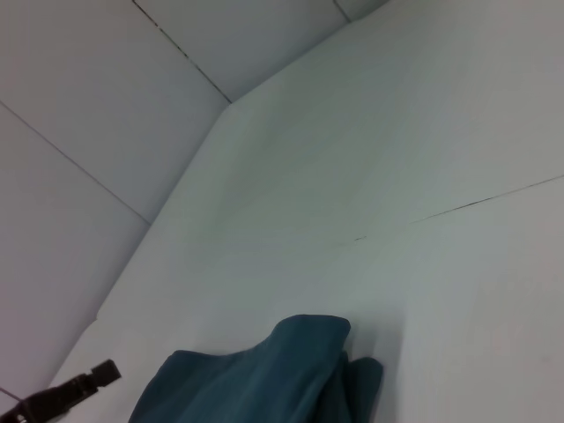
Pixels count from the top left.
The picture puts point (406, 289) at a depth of 42 centimetres.
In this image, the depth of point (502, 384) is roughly 31 centimetres.
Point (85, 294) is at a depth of 95 centimetres.
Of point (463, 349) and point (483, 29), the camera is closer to point (463, 349).
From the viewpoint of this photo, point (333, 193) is 61 centimetres away.
